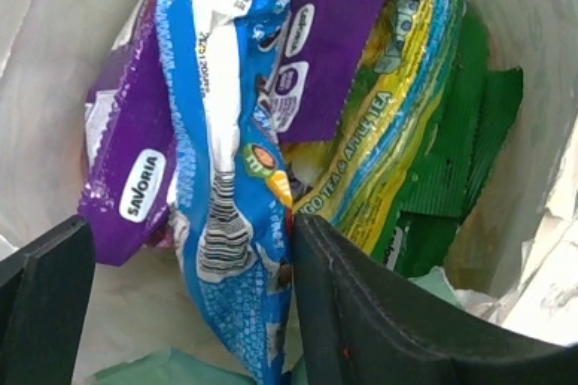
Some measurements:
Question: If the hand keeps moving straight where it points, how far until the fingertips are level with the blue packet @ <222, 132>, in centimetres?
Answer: 1.3

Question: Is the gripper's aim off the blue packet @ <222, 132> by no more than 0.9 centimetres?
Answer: no

